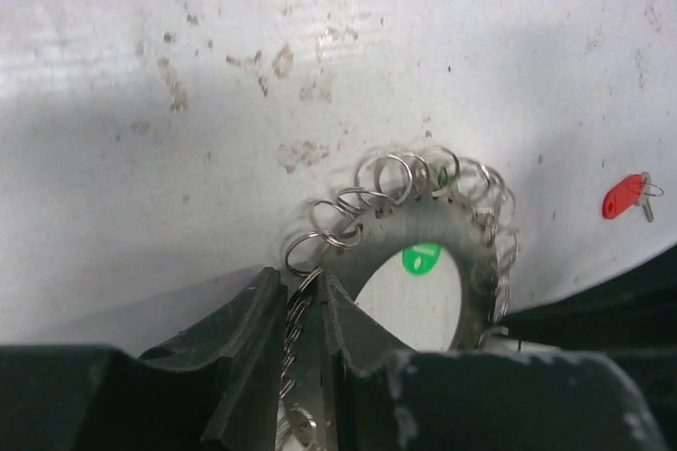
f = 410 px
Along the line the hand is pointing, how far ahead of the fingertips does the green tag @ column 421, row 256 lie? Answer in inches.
1.3 inches.
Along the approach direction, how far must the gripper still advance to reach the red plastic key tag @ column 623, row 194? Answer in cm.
12.7 centimeters.
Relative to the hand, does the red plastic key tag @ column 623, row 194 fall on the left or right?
Right.
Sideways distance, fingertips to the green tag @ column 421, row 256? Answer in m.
0.057 meters right.
